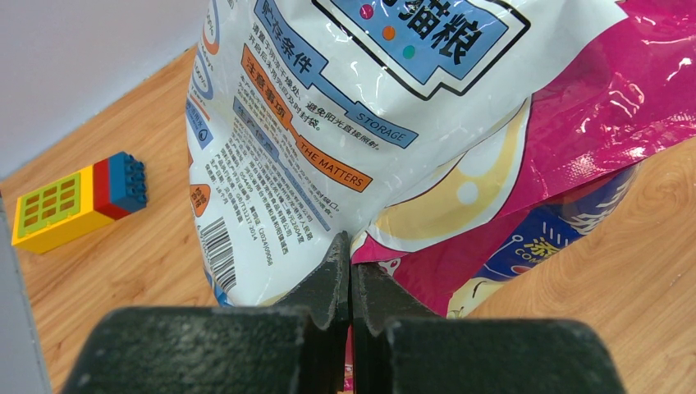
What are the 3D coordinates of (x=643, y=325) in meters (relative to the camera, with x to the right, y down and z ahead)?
(0.214, 0.092, 0.260)

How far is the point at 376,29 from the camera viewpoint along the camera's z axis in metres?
0.103

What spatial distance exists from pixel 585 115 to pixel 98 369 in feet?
0.317

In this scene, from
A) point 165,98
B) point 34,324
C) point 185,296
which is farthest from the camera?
point 165,98

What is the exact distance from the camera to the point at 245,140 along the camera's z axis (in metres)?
0.171

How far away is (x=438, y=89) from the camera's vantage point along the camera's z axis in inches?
3.96

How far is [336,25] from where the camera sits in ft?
0.353

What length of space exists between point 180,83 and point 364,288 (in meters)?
0.494

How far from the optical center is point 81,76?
47.1cm

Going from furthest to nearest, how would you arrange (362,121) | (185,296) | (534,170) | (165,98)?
1. (165,98)
2. (185,296)
3. (362,121)
4. (534,170)

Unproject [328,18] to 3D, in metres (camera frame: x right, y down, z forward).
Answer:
(-0.008, -0.056, 0.108)

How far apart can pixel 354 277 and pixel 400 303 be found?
0.070 feet

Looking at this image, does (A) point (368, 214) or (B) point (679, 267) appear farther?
(B) point (679, 267)

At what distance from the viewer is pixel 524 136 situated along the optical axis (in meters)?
0.086

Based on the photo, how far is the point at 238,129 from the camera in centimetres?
17.1

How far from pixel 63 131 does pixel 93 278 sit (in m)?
0.256

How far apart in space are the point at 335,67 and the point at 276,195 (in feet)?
0.232

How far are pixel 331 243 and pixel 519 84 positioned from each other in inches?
3.47

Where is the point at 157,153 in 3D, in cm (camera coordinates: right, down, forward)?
(-24.4, -5.8, 43.6)

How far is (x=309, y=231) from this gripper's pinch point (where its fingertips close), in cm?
1.8

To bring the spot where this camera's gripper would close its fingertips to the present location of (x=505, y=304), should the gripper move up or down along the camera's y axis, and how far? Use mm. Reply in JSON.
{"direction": "down", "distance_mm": 66}

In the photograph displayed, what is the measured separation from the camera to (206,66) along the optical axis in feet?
0.524

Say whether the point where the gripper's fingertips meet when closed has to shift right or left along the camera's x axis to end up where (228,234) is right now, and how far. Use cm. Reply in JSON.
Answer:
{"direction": "left", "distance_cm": 6.0}

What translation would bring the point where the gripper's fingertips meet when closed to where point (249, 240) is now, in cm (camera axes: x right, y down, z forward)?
(-4.8, 0.2, 1.8)

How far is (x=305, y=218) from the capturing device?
0.497 ft

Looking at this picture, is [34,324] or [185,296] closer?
[185,296]

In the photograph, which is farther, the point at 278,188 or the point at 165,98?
the point at 165,98
